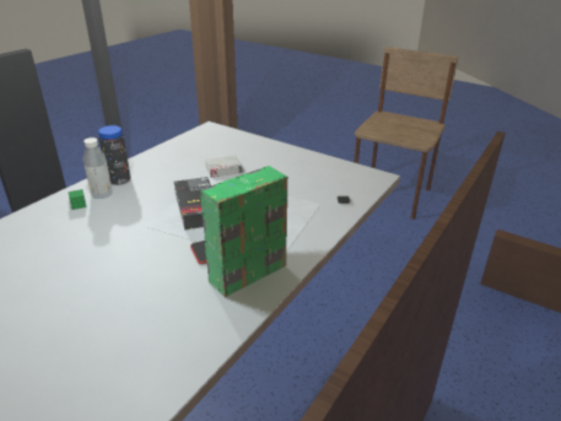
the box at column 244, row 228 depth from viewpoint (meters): 0.92
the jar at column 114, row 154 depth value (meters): 1.29
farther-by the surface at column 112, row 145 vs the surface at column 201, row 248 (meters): 0.19
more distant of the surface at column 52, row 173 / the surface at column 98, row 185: surface at column 52, row 173
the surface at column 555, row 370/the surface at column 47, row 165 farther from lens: surface at column 47, row 165
